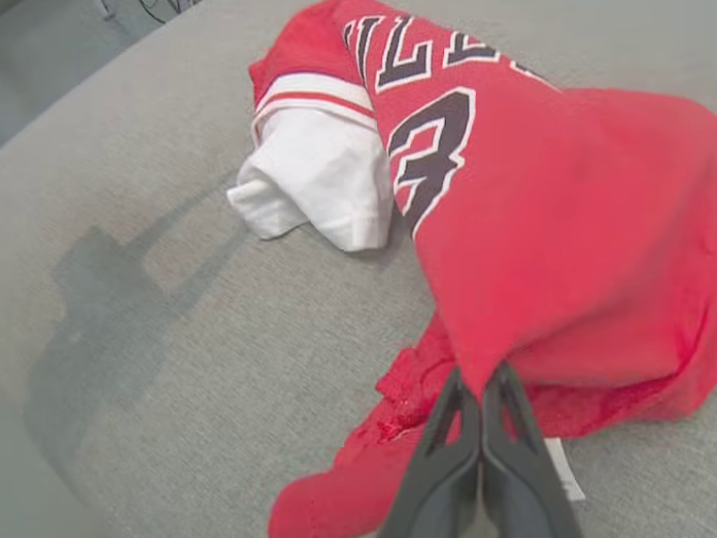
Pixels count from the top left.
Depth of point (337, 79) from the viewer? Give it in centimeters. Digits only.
27.0

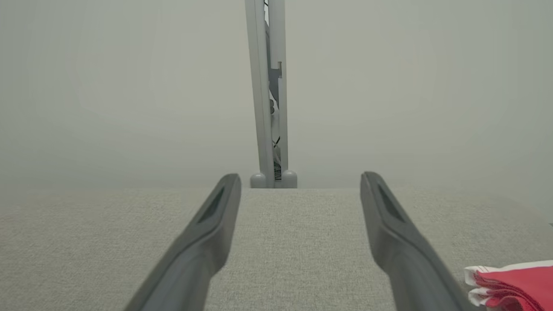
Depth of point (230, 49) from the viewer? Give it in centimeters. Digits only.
62.3

